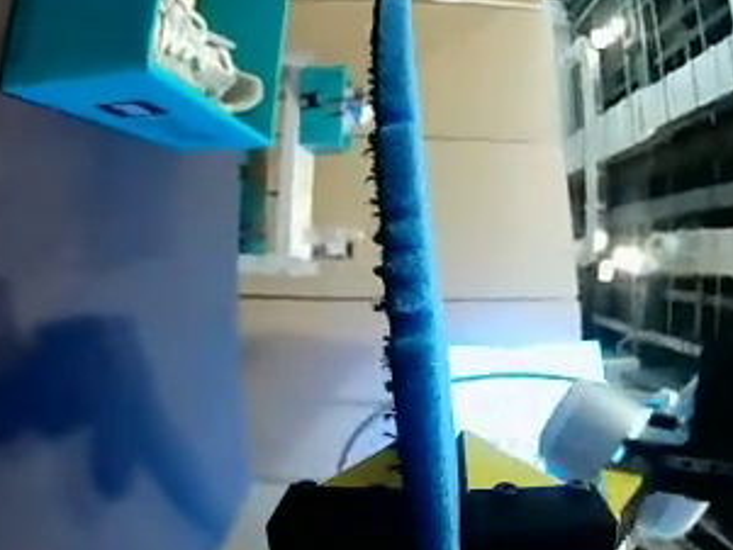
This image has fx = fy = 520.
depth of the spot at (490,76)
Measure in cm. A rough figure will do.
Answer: 243 cm
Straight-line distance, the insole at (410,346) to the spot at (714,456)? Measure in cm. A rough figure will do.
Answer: 24 cm
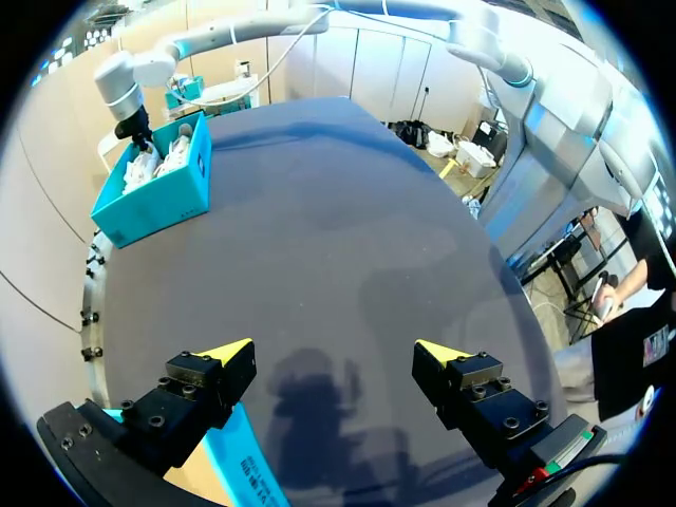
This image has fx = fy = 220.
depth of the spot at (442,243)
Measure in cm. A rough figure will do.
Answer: 46 cm
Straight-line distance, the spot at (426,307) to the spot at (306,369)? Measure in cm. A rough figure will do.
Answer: 23 cm
